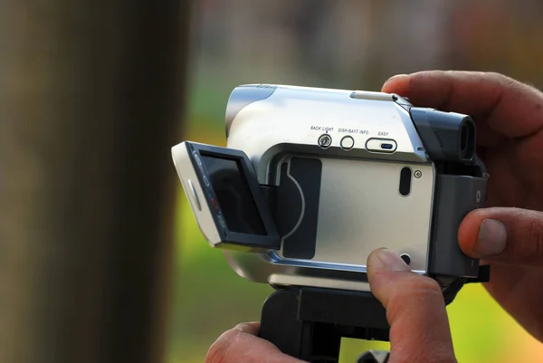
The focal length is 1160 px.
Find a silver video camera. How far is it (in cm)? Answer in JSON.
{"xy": [335, 186], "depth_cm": 47.2}
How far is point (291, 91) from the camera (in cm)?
48.5
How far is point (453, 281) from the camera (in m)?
0.47
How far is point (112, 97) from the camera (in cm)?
55.4
